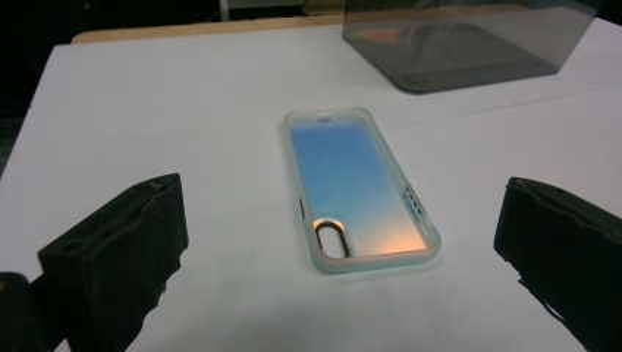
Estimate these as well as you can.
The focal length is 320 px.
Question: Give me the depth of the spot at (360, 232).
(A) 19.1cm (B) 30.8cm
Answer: A

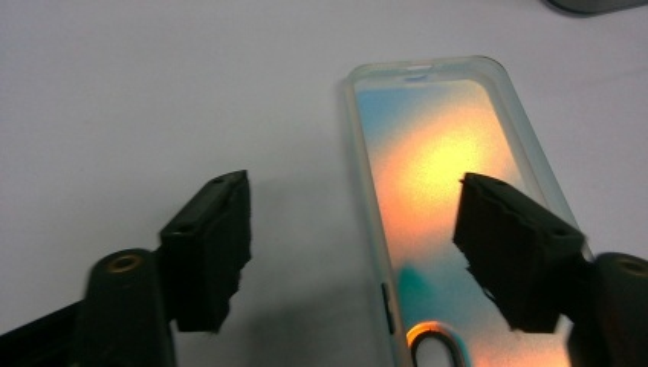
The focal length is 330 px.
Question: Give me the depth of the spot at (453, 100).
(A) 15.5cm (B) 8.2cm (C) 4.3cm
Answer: A

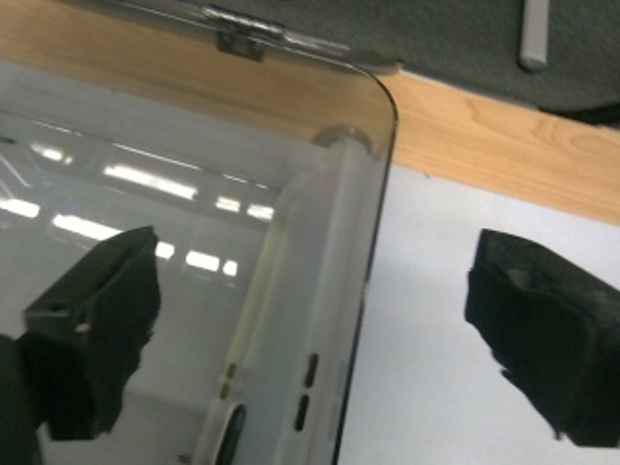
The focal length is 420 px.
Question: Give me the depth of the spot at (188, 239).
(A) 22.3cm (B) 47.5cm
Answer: A

